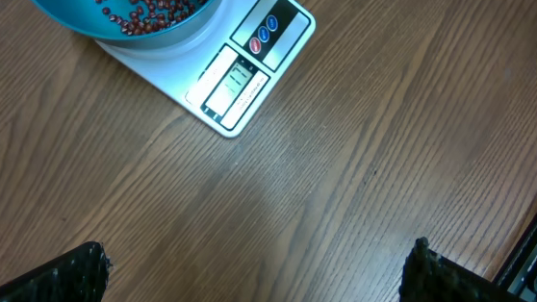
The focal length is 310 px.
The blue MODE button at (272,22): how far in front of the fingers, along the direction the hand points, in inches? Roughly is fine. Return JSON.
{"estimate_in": 10}
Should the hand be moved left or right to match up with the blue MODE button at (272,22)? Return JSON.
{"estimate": "right"}
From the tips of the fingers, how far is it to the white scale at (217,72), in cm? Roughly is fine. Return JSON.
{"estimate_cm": 23}
